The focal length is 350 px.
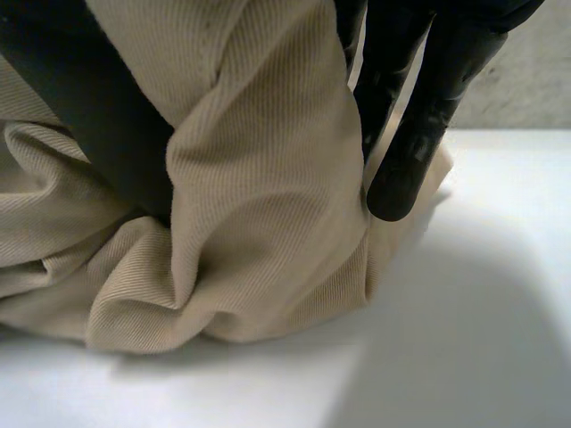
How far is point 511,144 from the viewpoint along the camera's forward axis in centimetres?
43.8

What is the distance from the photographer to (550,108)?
44.9cm

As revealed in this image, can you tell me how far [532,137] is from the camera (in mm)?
445

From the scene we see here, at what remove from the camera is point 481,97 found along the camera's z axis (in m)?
0.48

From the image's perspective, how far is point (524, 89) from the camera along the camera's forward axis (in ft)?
1.49

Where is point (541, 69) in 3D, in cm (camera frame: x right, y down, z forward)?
(32.7, -18.0, 44.0)

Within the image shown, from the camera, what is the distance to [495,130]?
1.581ft

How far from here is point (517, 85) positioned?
45.7 centimetres

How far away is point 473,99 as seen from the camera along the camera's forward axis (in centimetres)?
48.6

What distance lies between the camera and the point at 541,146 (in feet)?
1.38
